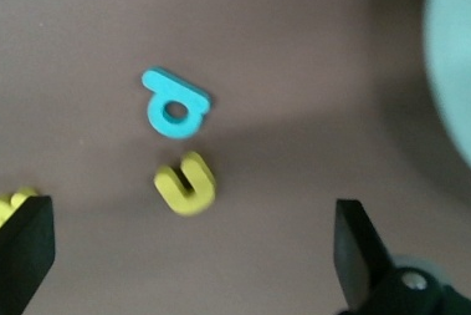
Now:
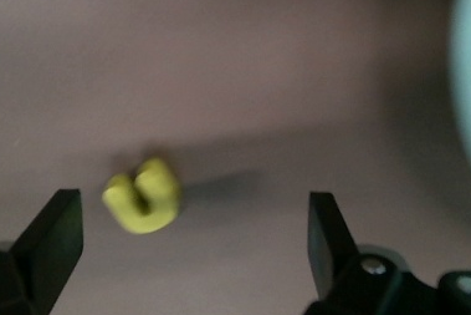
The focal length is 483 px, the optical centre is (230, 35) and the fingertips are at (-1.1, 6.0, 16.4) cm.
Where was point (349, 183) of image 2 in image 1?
[353, 167]
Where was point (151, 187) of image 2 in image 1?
[193, 172]
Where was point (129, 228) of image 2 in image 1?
[177, 209]
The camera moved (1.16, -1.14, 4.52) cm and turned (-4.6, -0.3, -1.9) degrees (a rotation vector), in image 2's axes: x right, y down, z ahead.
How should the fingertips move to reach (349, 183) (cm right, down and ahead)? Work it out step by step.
Same point in image 1: (353, 167)
Lens distortion: small
Corrected for the turn = (353, 167) rotated by (4.6, 0.3, 1.9) degrees = (350, 130)
Shift in y = 130 − 183 = -53 px
Pixels from centre = 130 − 35 = 95 px
Depth = (focal length × move down − pixels from centre × move ahead) ÷ shift = (483 × (-1.14) − 95 × 4.52) ÷ (-53) = (-550.62 − 429.4) ÷ (-53) = -980.02 ÷ (-53) = 18.5 cm
Right of the camera = (x − centre x) × depth ÷ focal length = (349 − 230) × 18.5 ÷ 483 = 4.6 cm
Down from the camera = (y − centre y) × depth ÷ focal length = (183 − 35) × 18.5 ÷ 483 = 5.7 cm
Offset = (right, down, depth) − fingertips = (4.6, 5.7, 18.5) − (-1.1, 6.0, 16.4) = (5.7, -0.3, 2.1) cm
If I closed now, would that point be between the fingertips? no
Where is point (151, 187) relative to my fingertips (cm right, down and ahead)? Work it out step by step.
Same point in image 1: (193, 172)
Lens distortion: small
Corrected for the turn = (193, 172) rotated by (4.6, 0.3, 1.9) degrees = (192, 130)
Shift in y = 130 − 187 = -57 px
Pixels from centre = 130 − 35 = 95 px
Depth = (focal length × move down − pixels from centre × move ahead) ÷ shift = (483 × (-1.14) − 95 × 4.52) ÷ (-57) = (-550.62 − 429.4) ÷ (-57) = -980.02 ÷ (-57) = 17.2 cm
Right of the camera = (x − centre x) × depth ÷ focal length = (151 − 230) × 17.2 ÷ 483 = -2.8 cm
Down from the camera = (y − centre y) × depth ÷ focal length = (187 − 35) × 17.2 ÷ 483 = 5.4 cm
Offset = (right, down, depth) − fingertips = (-2.8, 5.4, 17.2) − (-1.1, 6.0, 16.4) = (-1.7, -0.6, 0.8) cm
If I closed now, would that point be between the fingertips? maybe
